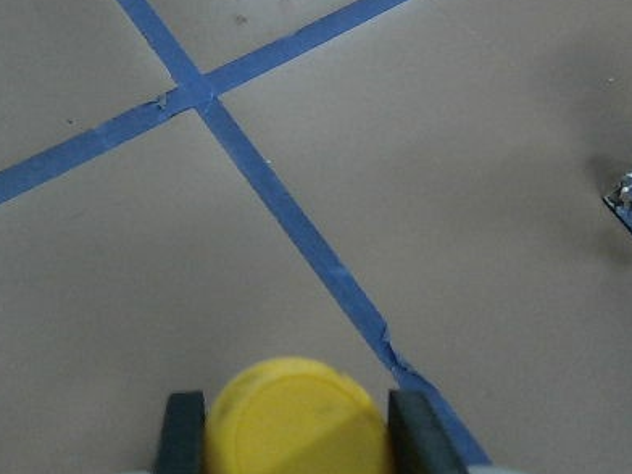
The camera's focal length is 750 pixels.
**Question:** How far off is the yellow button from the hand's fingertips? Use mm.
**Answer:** 22 mm

